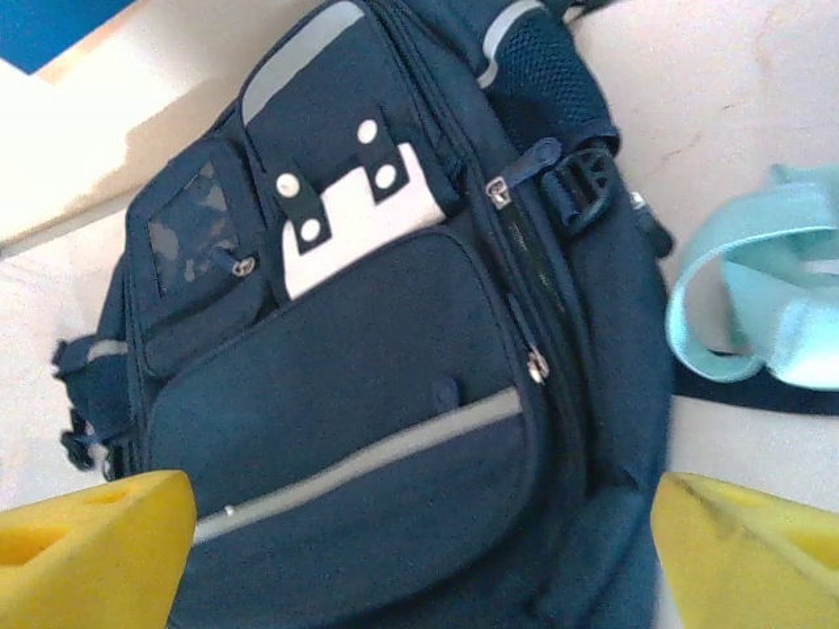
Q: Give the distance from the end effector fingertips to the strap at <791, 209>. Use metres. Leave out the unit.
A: 0.172
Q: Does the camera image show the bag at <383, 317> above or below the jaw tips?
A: above
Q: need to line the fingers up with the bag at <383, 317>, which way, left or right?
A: left
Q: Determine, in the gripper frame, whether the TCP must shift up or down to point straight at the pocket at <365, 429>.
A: down
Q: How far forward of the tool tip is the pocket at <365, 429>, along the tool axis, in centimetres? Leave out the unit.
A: 12.4
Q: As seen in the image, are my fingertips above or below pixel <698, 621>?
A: above
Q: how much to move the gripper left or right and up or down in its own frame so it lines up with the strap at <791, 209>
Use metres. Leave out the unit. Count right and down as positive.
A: 0.130, -0.025
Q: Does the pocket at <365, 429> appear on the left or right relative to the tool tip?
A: left
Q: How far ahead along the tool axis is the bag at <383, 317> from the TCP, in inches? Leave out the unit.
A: 6.3
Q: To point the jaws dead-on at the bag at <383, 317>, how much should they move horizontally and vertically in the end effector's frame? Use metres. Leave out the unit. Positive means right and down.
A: -0.020, 0.045
